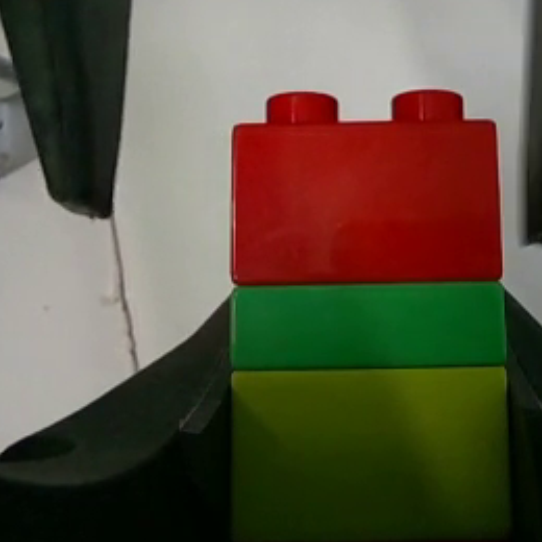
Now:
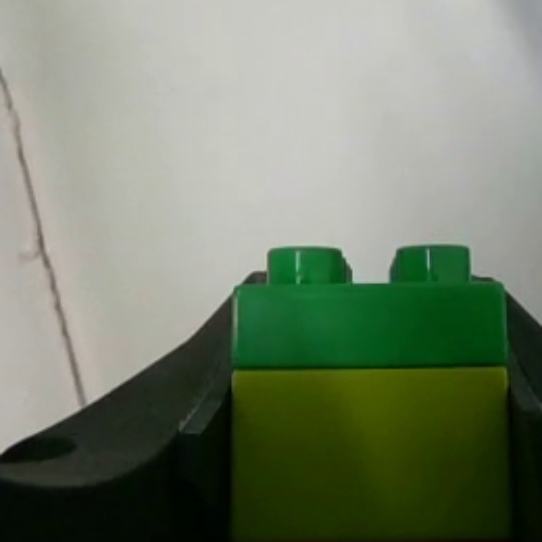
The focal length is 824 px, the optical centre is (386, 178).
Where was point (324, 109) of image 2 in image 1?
hidden
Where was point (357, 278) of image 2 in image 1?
hidden
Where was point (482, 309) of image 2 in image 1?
on the gripper
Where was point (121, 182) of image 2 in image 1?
[199, 236]
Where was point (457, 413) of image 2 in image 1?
moved
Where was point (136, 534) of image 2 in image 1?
on the gripper
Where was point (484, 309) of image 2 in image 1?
on the gripper
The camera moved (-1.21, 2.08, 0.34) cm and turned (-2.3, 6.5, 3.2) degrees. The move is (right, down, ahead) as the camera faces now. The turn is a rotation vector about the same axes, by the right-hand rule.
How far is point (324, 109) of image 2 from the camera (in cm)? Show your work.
Match in image 1: hidden, so can't triangulate
Estimated depth ≈ 43.4 cm
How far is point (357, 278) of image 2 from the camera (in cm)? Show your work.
Match in image 1: hidden, so can't triangulate
Estimated depth ≈ 40.4 cm
